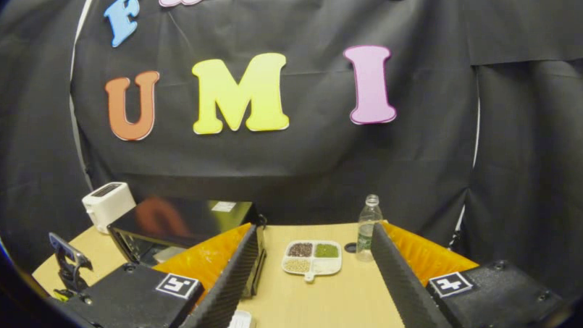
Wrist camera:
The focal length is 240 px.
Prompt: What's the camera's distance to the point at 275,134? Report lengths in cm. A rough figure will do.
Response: ~77cm

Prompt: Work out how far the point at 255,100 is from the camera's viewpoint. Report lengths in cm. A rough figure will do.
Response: ~75cm

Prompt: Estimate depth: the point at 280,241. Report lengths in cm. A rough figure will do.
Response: ~69cm

